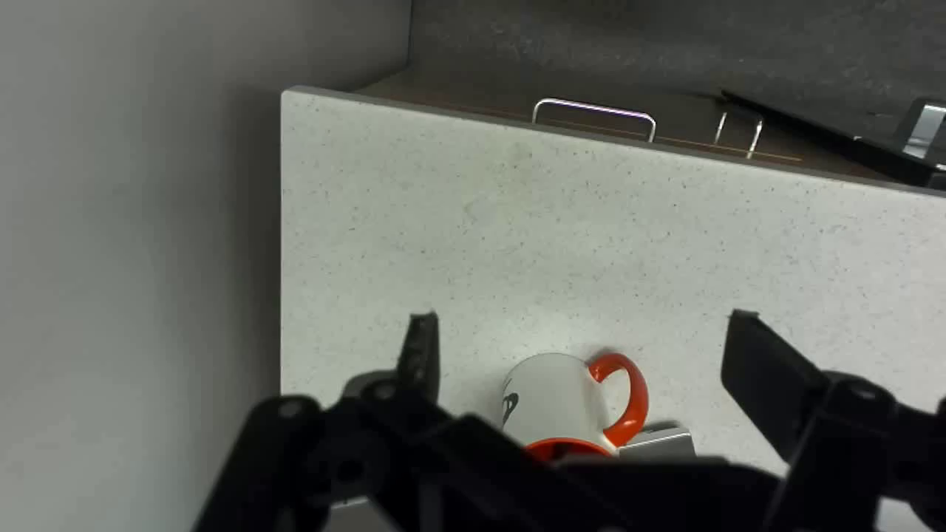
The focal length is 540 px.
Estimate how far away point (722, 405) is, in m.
0.442
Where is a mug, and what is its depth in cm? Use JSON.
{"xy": [556, 423], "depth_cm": 35.8}
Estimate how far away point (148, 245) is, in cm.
39.8
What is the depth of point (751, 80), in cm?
100.1
